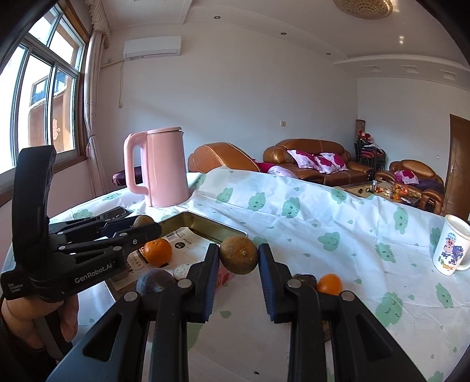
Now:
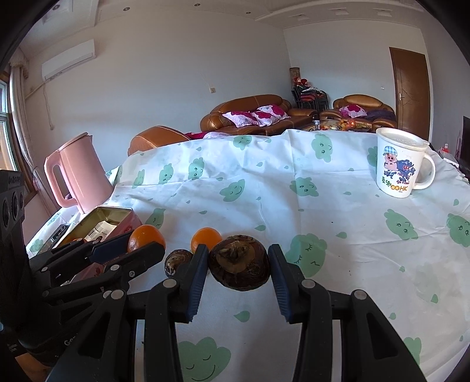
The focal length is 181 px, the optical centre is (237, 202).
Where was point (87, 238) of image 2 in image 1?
[165, 239]
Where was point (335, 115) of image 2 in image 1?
[389, 178]
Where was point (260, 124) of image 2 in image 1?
[321, 170]
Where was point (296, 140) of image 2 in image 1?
[382, 208]
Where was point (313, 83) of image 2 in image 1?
[375, 140]
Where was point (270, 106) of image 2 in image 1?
[332, 154]
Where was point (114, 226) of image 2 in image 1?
[202, 238]
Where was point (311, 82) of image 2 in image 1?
[373, 138]
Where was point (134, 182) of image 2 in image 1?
[218, 197]
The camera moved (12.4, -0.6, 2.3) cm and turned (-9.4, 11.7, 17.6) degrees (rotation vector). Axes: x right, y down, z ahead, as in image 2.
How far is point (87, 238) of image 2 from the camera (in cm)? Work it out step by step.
Match in image 1: (165, 239)
Lens distortion: too large to triangulate
Depth ≈ 26.1 cm
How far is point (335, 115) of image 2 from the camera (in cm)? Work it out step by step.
Match in image 1: (389, 178)
Lens distortion: too large to triangulate
Depth ≈ 264.7 cm
